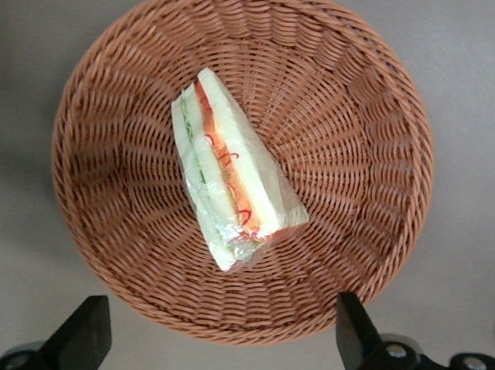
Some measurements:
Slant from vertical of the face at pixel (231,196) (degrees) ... 47
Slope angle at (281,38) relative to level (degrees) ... 60
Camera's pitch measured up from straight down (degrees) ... 17
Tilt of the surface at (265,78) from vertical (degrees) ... 86
